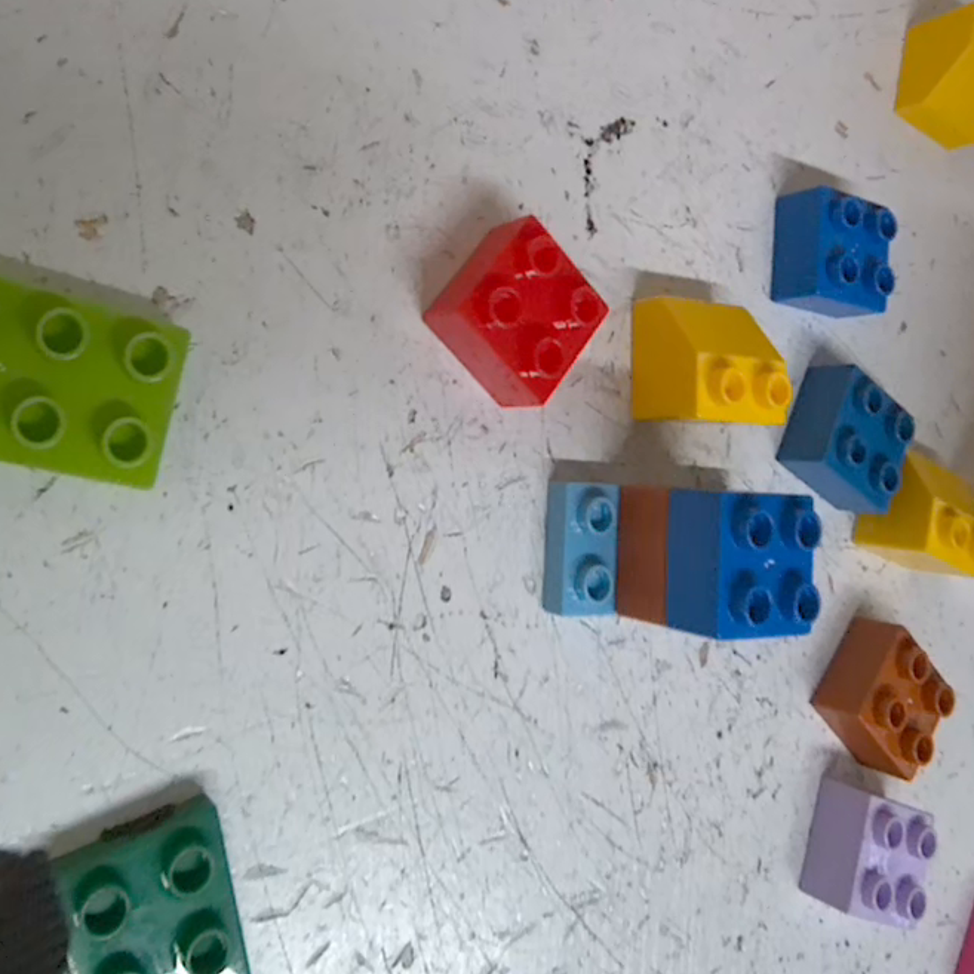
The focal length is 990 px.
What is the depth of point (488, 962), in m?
0.240
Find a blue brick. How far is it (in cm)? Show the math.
Location: (835, 237)
Opposite edges: (774, 248), (890, 254)
Apparent span = √((890 − 774)² + (254 − 248)²) = 116 px
True span ≈ 3.7 cm
Distance from the camera = focal length × true span ÷ apparent span = 990 × 3.7 ÷ 116 = 31.6 cm
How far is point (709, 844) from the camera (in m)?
0.279
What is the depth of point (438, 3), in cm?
25.1
